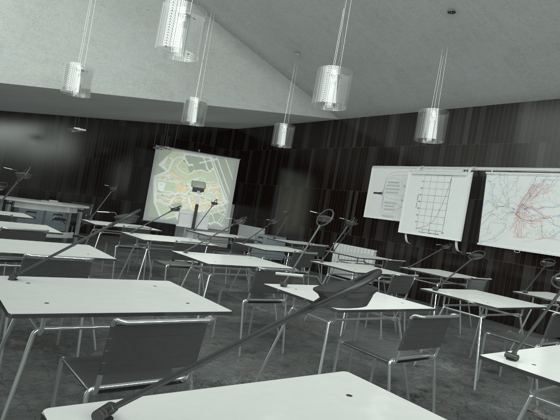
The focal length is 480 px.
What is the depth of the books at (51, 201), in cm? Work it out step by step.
Edges: (41, 201), (59, 201)
True size ≈ 31.5 cm
Size in pixels = 59 − 41 = 18 px
Depth = focal length × true size / size in pixels = 480 × 31.5 / 18 = 840.0 cm
